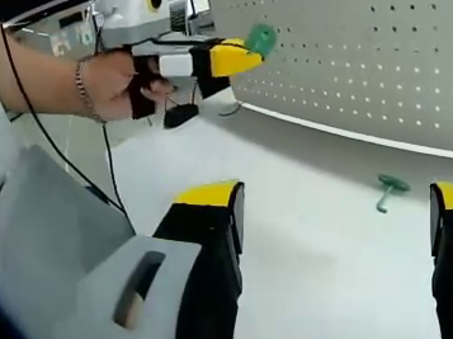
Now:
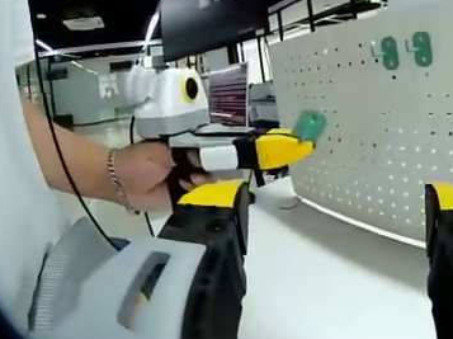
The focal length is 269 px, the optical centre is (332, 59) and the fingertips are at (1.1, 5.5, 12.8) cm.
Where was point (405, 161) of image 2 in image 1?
[349, 61]
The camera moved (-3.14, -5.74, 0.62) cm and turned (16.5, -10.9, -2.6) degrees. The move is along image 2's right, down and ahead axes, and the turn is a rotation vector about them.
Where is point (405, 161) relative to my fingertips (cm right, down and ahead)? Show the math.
Same point in image 1: (349, 61)
Lens distortion: too large to triangulate
Depth by eye: about 35.9 cm
Right of the camera: about 10.5 cm
Down from the camera: about 14.8 cm
Offset = (right, down, depth) - fingertips = (10.5, 14.8, 35.9) - (1.1, 5.5, 12.8) = (9.4, 9.3, 23.1) cm
Between the fingers? no
